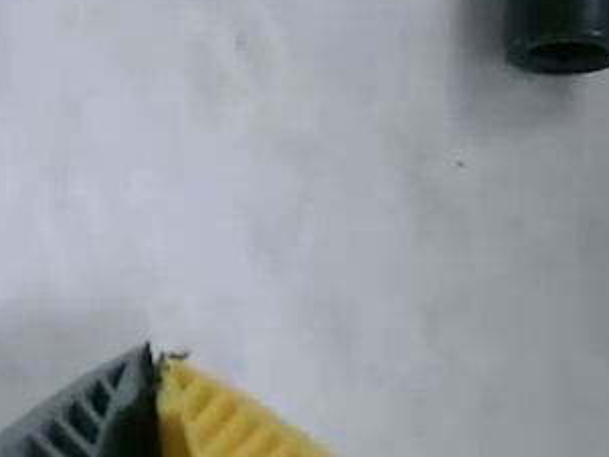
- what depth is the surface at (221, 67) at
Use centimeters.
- The camera is 14.8 cm from the surface at (221, 67).
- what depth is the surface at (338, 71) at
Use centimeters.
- The camera is 14.8 cm from the surface at (338, 71).
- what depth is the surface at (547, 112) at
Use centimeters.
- The camera is 14.9 cm from the surface at (547, 112).
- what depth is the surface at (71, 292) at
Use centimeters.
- The camera is 14.1 cm from the surface at (71, 292).
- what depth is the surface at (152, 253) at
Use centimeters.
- The camera is 14.3 cm from the surface at (152, 253).
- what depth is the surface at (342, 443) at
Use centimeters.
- The camera is 14.0 cm from the surface at (342, 443).
